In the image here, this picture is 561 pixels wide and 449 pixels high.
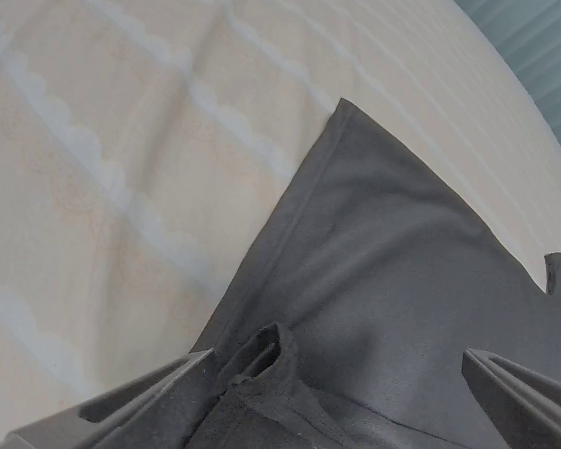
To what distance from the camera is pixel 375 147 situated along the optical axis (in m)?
0.189

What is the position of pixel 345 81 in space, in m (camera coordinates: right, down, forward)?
(0.055, -0.130, 0.217)

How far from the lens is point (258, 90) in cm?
17.5

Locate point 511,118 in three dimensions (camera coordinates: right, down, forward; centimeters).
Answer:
(51.9, -25.4, 44.1)

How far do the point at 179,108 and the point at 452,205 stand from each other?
0.228 metres

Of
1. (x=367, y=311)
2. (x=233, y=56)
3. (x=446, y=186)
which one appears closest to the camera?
(x=367, y=311)

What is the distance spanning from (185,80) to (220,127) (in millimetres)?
40

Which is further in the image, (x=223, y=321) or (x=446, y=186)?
(x=446, y=186)

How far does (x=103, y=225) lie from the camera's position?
0.116 metres

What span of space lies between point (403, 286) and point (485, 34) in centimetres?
148.9

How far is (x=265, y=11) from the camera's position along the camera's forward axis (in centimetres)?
20.9

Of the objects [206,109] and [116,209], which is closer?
[116,209]

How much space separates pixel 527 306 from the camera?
219 mm

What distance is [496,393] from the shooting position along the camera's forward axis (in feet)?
0.178

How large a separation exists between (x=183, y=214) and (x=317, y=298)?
0.081 meters

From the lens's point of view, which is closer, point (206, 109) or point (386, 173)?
point (206, 109)

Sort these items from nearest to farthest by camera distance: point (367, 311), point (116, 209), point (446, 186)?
point (116, 209) → point (367, 311) → point (446, 186)

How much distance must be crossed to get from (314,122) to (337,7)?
8.23 inches

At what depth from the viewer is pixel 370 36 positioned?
27.1 cm

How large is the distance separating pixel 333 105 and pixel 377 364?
0.189 meters

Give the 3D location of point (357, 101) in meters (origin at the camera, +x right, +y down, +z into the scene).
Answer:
(0.064, -0.108, 0.213)

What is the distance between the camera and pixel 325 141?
17.8cm

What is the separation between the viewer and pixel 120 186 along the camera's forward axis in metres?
0.124
